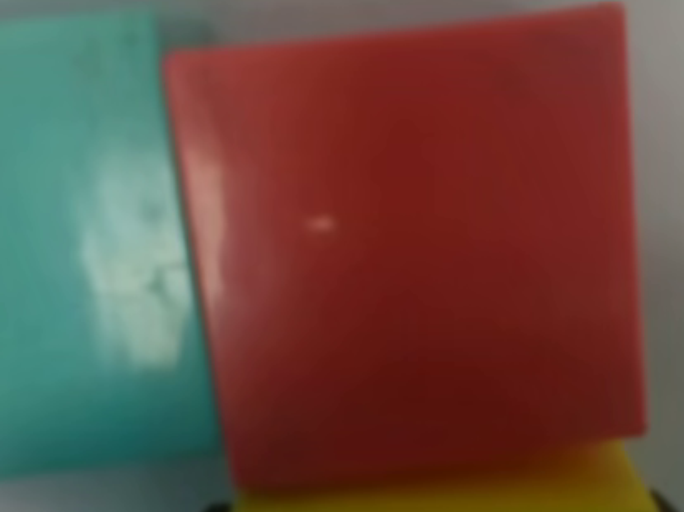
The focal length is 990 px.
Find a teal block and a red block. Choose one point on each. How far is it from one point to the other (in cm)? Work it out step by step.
Teal block: pixel (32, 334), depth ≈ 10.0 cm
Red block: pixel (410, 197), depth ≈ 9.3 cm
Gap in the image plane ≈ 4.0 cm
Depth gap = 10.0 - 9.3 = 0.7 cm
Straight-line distance = √(gap in the image plane² + depth gap²) = √(4.0² + 0.7²) = 4.1 cm
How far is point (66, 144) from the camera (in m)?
0.096
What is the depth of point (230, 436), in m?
0.099
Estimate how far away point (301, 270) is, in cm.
9.5
